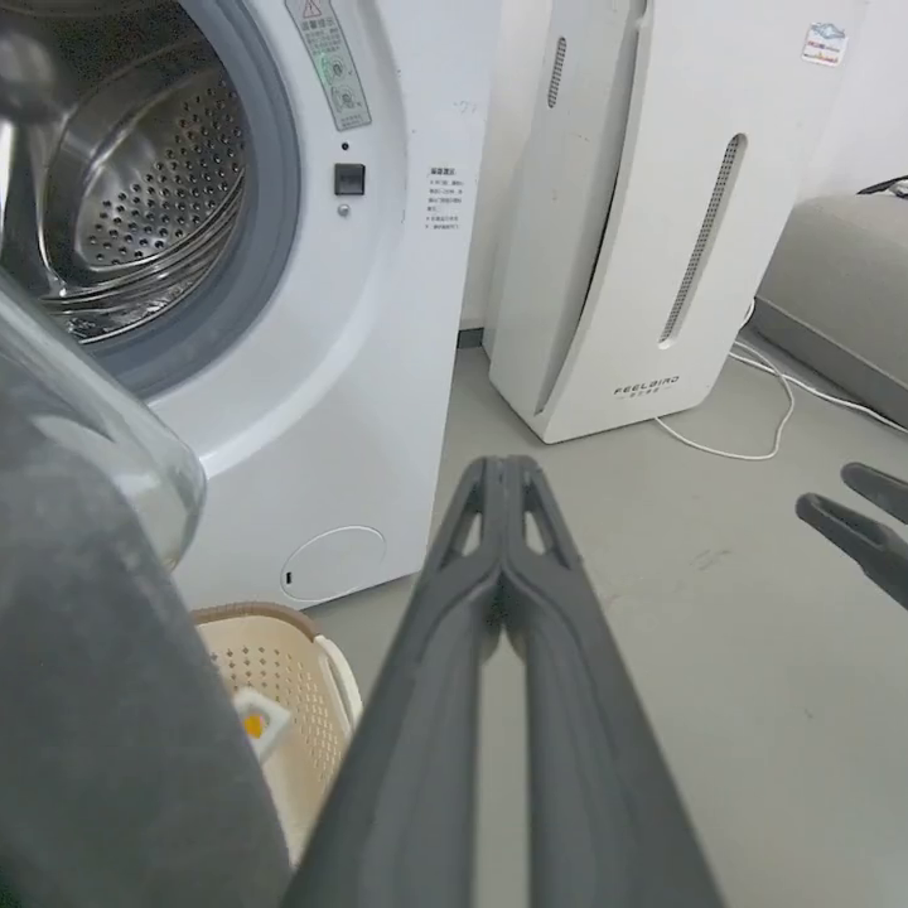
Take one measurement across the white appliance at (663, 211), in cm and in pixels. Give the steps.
Real size ≈ 39.6 cm
Endpoints: (518, 179), (777, 237)
Size in pixels = √((777 − 518)² + (237 − 179)²) = 265 px
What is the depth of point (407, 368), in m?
0.546
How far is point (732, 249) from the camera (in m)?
0.903
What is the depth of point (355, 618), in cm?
70.7
